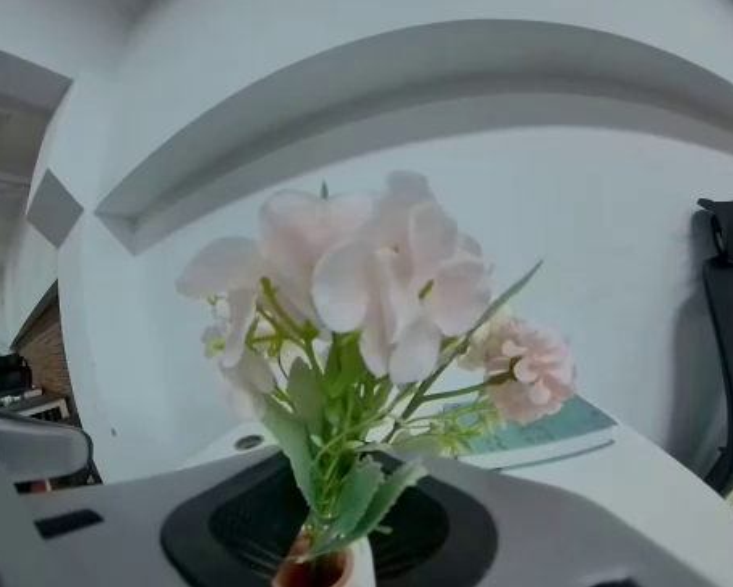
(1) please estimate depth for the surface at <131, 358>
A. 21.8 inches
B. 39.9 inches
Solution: A. 21.8 inches
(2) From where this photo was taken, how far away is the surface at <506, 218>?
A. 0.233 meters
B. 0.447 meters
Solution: B. 0.447 meters
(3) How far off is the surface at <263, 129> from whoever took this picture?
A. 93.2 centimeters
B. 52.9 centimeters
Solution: B. 52.9 centimeters
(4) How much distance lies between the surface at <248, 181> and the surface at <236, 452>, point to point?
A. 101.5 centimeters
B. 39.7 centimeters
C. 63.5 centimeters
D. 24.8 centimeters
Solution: C. 63.5 centimeters
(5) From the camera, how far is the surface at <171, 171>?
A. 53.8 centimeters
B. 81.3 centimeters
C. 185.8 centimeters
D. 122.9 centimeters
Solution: A. 53.8 centimeters
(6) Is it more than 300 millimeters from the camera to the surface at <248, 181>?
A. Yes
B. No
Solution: A. Yes
